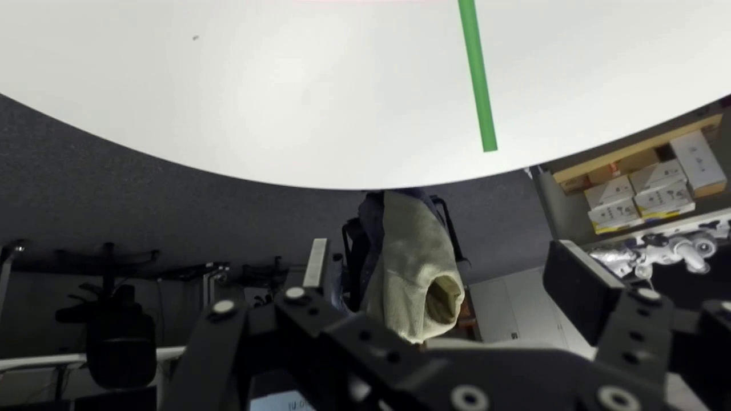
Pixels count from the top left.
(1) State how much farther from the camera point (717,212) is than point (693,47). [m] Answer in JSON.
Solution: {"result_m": 1.03}
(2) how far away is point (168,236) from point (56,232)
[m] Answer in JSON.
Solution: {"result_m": 0.65}
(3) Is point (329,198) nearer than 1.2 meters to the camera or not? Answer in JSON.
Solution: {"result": false}
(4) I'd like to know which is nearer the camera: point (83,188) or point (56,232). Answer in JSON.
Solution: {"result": "point (83,188)"}
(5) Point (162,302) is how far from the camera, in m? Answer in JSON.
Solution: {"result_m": 3.82}
